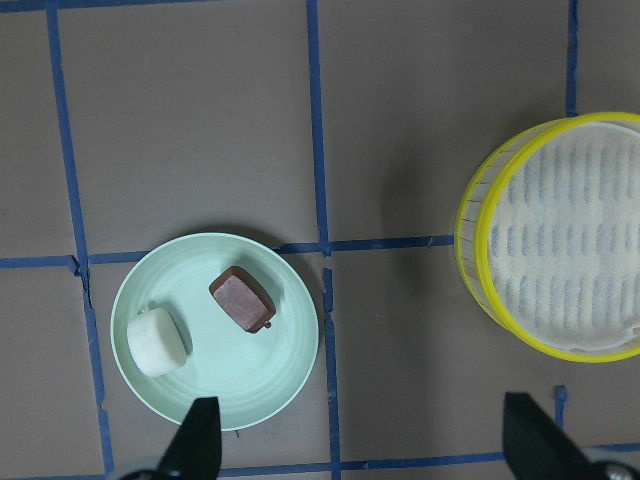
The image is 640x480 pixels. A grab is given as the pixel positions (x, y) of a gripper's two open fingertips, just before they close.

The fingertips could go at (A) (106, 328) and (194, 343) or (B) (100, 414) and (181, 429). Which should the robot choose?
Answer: A

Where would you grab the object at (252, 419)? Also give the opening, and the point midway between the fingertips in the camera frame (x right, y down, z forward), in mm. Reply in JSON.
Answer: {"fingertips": [[108, 328], [194, 346]], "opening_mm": 86, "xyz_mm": [-168, 94, 456]}

